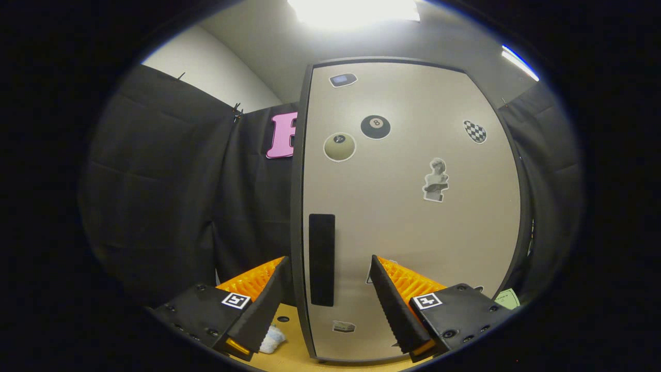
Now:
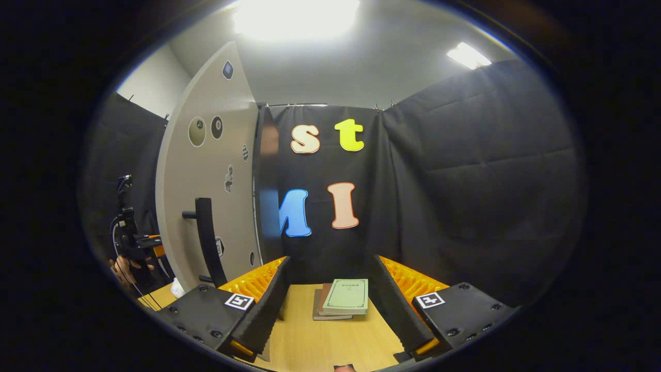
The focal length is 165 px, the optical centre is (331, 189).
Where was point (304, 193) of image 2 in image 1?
hidden
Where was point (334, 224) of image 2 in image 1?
hidden
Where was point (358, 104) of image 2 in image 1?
hidden
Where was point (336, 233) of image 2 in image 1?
hidden
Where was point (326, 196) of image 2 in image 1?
hidden
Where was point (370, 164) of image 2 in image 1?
hidden
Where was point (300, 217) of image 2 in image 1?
hidden
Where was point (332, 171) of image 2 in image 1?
hidden
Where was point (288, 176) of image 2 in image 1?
hidden
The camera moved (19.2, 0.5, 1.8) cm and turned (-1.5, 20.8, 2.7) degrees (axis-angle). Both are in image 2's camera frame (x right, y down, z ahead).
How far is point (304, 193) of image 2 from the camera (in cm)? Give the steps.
Same point in image 1: hidden, so can't triangulate
Estimated depth ≈ 89.0 cm
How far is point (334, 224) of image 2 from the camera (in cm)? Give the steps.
Same point in image 1: hidden, so can't triangulate
Estimated depth ≈ 89.9 cm
